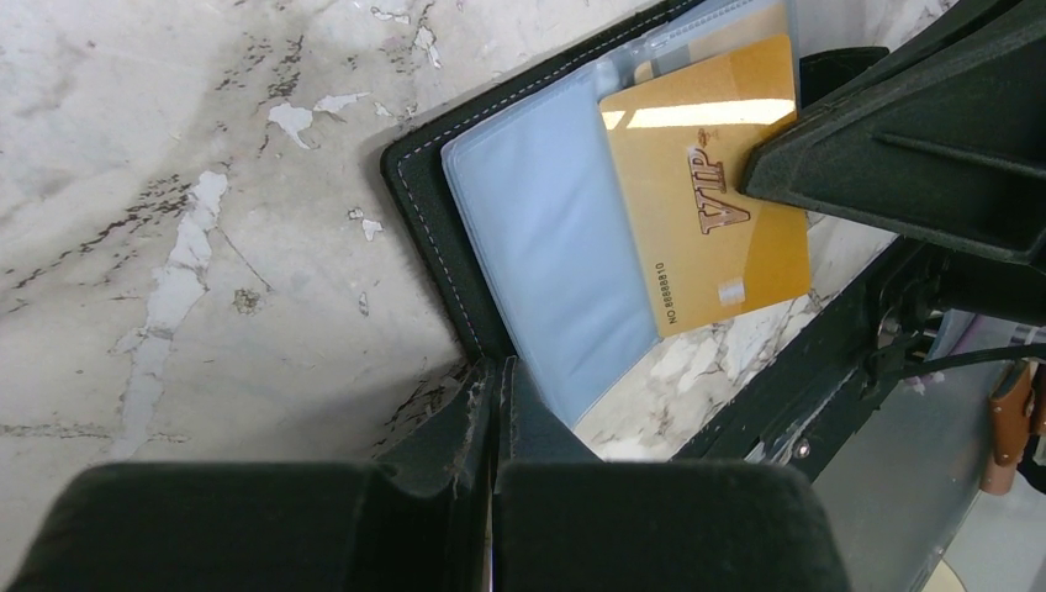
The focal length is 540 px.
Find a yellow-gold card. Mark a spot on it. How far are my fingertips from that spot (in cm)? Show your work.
Where the fingertips would meet: at (501, 370), depth ≈ 14.9 cm
Yellow-gold card: at (720, 241), depth ≈ 16.8 cm
Ahead = object depth − fingertip depth = 16.8 − 14.9 = 1.9 cm
Right of the fingertips ≈ 6.8 cm
Down from the fingertips ≈ -3.8 cm
Total distance = √(ahead² + right² + down²) = √(1.9² + 6.8² + (-3.8)²) = 8.0 cm
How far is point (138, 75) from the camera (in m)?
0.09
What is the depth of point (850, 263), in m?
0.29
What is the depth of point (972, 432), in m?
0.59
